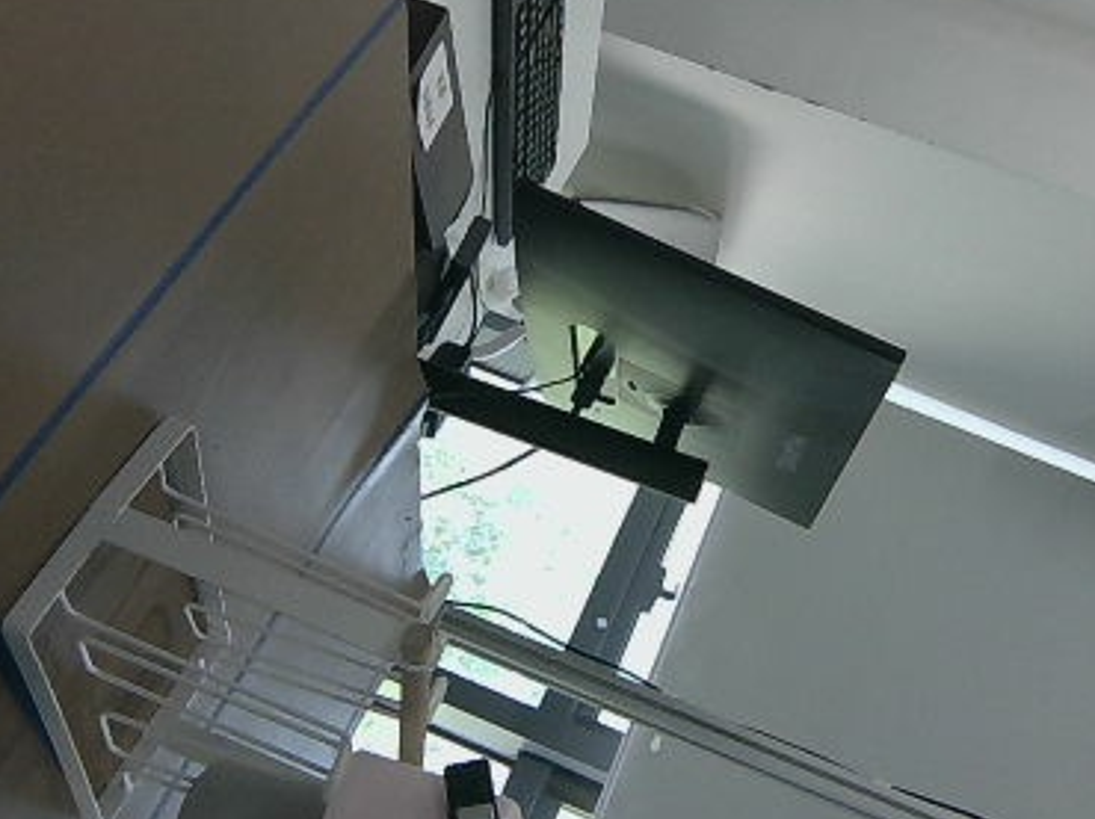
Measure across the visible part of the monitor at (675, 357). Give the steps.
Real size ≈ 31.0 cm
Opposite edges: (522, 288), (856, 439)
Size in the image = √((856 - 522)² + (439 - 288)²) = 367 px
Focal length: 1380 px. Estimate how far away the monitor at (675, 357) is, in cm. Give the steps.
Depth = focal length × real size / size in the image = 1380 × 31.0 / 367 = 116.6 cm
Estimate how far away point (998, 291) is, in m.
2.529
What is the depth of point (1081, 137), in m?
2.364
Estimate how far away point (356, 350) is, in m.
0.919
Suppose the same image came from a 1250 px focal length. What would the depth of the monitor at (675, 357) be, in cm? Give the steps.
Depth = focal length × real size / size in the image = 1250 × 31.0 / 367 = 105.6 cm
